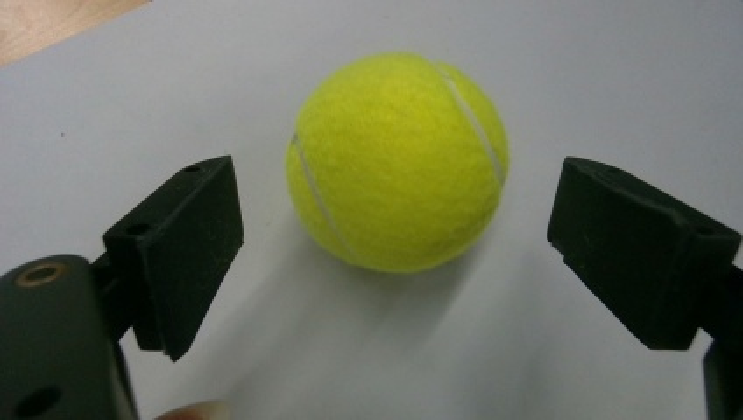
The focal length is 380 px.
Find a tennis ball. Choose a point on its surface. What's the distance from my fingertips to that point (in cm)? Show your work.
Where the fingertips would meet: at (388, 193), depth ≈ 10.8 cm
Tennis ball: at (398, 151), depth ≈ 8.9 cm
Ahead = object depth − fingertip depth = 8.9 − 10.8 = -1.9 cm
Right of the fingertips ≈ 0.2 cm
Down from the fingertips ≈ -0.9 cm
Distance = √(ahead² + right² + down²) = √((-1.9)² + 0.2² + (-0.9)²) = 2.1 cm
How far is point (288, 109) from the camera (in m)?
0.166
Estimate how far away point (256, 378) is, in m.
0.116
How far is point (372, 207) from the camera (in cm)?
9.3
